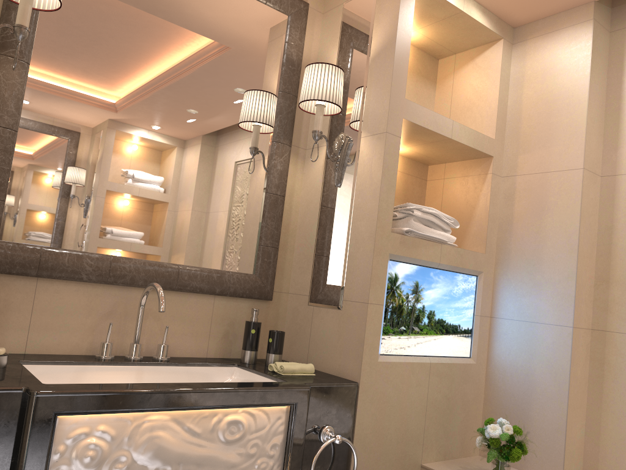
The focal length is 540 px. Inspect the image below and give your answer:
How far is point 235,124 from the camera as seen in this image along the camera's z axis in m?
2.17

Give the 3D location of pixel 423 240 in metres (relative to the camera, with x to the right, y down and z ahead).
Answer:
(0.44, 0.02, 2.15)

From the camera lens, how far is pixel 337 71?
82.5 inches

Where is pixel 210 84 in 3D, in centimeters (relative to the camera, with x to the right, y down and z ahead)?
(-40, -58, 211)

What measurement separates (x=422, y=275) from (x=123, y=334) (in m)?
1.15

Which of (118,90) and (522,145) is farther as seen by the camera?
(522,145)

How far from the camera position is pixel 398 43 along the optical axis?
207 cm

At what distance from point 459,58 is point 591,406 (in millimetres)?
1696

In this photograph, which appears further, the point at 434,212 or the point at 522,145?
the point at 522,145

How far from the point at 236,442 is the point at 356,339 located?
59 cm

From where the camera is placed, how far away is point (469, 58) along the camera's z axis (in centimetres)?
265

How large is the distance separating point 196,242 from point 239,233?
0.19 m

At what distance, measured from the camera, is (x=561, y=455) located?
2.09 metres

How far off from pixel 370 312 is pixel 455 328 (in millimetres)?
530

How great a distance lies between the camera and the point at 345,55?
2296mm

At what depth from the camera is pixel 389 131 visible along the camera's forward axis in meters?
2.04

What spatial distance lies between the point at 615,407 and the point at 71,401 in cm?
195

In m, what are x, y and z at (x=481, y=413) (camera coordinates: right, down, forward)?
(0.74, 0.78, 2.37)

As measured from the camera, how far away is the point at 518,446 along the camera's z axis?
199 centimetres

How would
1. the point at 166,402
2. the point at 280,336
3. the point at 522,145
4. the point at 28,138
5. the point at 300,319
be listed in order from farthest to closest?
the point at 522,145
the point at 300,319
the point at 280,336
the point at 28,138
the point at 166,402

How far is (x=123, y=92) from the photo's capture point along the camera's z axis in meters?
1.90

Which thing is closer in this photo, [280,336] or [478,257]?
[280,336]

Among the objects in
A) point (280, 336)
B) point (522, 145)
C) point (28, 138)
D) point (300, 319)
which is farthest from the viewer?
point (522, 145)
